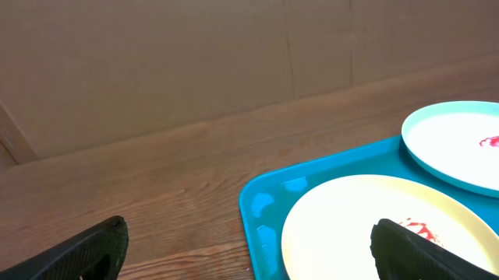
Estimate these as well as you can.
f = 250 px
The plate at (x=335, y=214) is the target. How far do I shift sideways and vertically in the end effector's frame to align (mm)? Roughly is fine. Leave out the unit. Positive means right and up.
97, -130
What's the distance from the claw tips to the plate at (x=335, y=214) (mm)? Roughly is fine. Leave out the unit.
222
